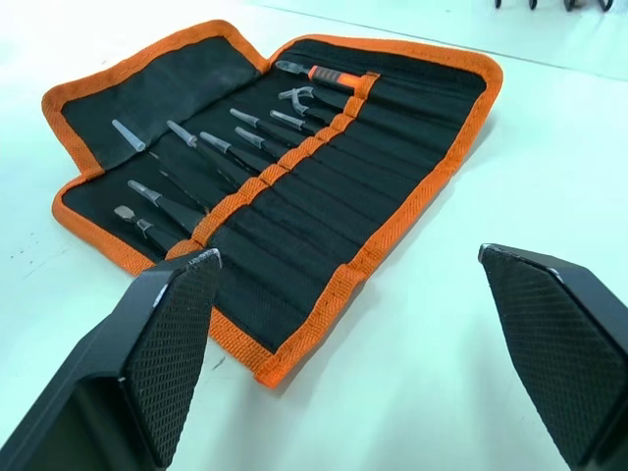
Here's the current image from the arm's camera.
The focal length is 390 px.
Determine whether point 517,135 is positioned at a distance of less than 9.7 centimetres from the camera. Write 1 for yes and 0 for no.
0
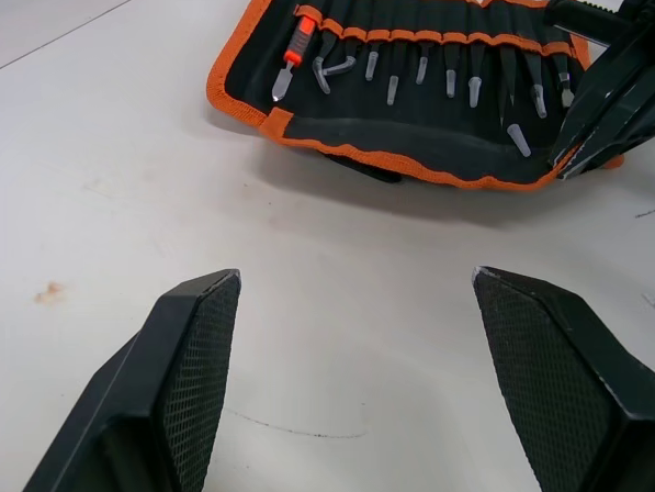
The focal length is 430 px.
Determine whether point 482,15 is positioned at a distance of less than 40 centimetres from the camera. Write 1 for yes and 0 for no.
1
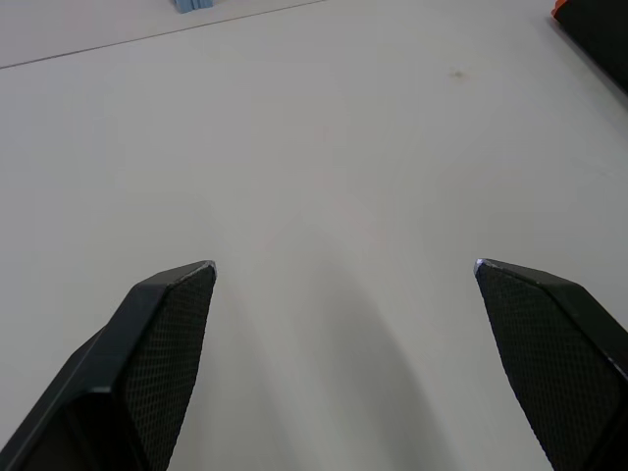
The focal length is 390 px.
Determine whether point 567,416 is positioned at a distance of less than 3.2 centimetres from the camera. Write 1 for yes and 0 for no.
0
